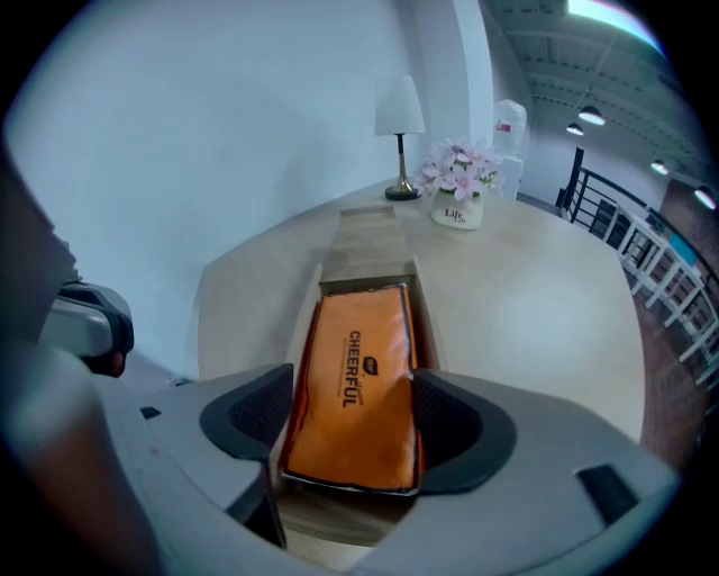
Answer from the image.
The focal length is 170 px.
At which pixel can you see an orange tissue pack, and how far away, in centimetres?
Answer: <360, 361>, 11.0 cm
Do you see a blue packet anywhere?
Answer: no
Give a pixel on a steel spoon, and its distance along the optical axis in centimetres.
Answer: no steel spoon in view
